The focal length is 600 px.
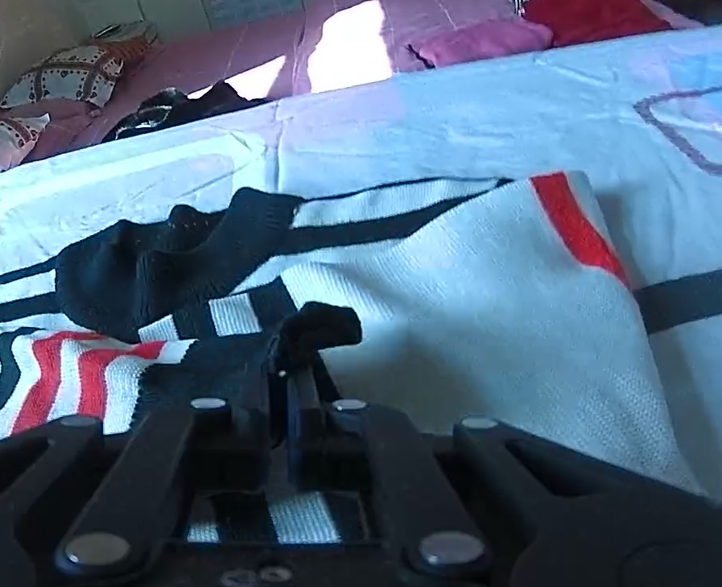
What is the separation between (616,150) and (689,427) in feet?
0.629

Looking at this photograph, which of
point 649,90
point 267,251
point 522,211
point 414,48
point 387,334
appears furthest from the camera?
point 414,48

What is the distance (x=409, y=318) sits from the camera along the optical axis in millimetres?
229

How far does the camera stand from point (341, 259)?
11.53 inches

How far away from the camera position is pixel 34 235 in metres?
0.392

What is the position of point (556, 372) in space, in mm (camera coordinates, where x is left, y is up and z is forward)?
(-67, -28, 198)

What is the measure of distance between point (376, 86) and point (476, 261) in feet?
0.839

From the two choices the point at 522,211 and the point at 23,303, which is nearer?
the point at 522,211

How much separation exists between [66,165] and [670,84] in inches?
19.63

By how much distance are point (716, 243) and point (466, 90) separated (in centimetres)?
23.0

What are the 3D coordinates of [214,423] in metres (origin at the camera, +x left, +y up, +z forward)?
(0.024, -0.022, 0.098)

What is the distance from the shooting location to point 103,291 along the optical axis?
0.309m

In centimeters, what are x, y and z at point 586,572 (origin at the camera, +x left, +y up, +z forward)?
(-2.4, -3.0, 5.6)

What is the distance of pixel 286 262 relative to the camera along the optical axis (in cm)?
30.0

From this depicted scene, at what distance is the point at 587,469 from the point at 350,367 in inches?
5.48

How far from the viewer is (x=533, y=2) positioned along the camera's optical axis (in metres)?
1.232

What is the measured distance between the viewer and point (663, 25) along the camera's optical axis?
1.040 meters

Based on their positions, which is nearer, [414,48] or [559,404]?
[559,404]

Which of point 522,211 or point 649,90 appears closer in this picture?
point 522,211

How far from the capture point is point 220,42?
183.2 centimetres

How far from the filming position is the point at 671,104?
0.353 metres

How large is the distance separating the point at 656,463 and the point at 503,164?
215mm

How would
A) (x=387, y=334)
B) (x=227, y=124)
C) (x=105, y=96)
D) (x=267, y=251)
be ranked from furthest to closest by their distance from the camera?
(x=105, y=96) > (x=227, y=124) > (x=267, y=251) > (x=387, y=334)
